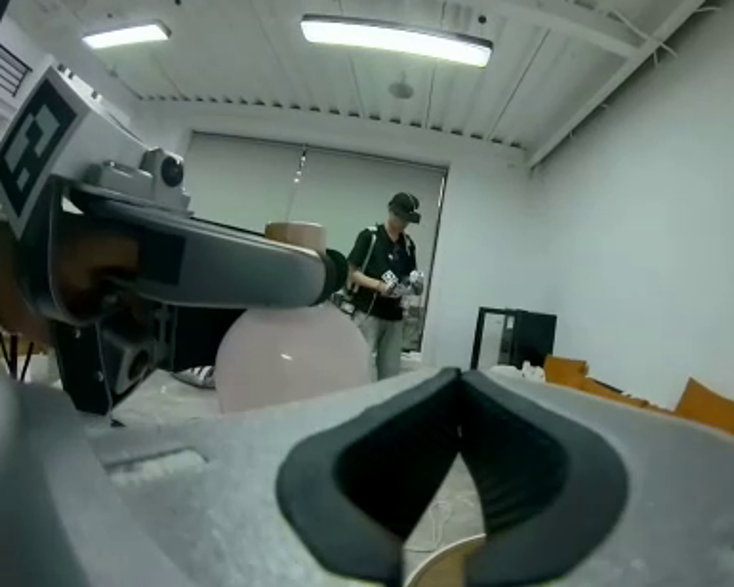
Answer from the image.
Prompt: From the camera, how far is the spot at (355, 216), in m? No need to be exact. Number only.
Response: 3.5

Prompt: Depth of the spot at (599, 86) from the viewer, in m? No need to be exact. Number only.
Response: 1.3

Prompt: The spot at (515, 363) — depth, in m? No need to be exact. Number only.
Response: 2.3

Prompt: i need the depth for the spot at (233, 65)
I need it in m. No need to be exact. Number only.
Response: 2.5

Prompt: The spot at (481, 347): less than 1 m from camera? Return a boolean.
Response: false

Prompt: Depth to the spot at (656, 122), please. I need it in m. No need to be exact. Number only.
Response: 1.0

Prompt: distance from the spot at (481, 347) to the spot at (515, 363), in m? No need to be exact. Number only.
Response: 0.3

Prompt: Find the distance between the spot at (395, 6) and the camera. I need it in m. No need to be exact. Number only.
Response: 1.4

